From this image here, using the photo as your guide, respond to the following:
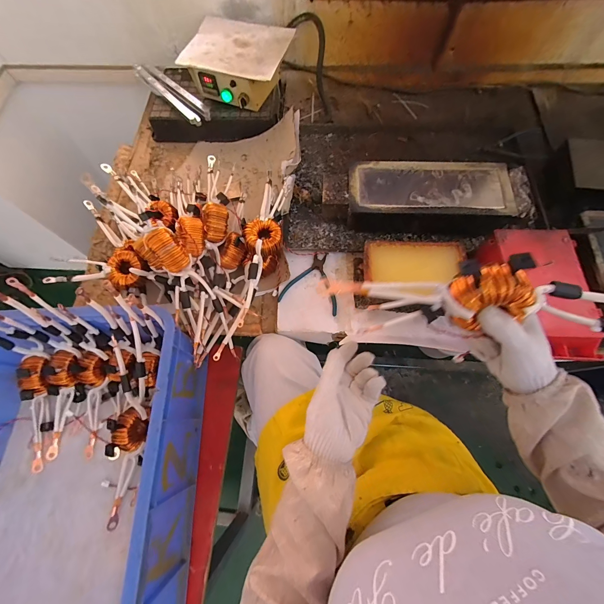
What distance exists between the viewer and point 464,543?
21.0 centimetres

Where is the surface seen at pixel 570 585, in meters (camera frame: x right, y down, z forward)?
(0.162, 0.172, 0.171)

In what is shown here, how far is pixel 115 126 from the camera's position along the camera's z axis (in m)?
1.107

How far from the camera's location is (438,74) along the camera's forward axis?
2.765ft

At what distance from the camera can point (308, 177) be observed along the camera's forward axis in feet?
2.388

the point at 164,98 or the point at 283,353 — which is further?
the point at 164,98

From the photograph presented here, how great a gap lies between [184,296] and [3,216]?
0.989 m

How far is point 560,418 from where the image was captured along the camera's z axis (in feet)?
0.988

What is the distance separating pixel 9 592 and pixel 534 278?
3.456ft

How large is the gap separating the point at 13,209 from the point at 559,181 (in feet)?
5.347

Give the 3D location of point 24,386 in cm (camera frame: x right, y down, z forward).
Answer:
(-53.8, 16.3, 54.7)

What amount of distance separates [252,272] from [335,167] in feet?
1.301

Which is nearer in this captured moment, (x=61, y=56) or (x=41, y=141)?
(x=61, y=56)

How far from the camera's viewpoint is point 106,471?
555 mm

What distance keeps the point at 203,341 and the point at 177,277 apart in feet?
0.439

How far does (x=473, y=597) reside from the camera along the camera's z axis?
181 mm

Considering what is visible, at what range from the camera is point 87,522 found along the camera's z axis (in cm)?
52.4

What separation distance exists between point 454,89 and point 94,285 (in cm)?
113.8

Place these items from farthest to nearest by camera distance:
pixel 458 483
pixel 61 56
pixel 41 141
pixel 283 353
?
pixel 41 141
pixel 61 56
pixel 283 353
pixel 458 483

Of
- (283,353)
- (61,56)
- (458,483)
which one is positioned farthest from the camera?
(61,56)

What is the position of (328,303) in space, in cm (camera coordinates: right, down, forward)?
(5.6, 0.2, 60.2)

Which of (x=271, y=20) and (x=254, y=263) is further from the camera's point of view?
(x=271, y=20)

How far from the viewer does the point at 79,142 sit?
1.105m
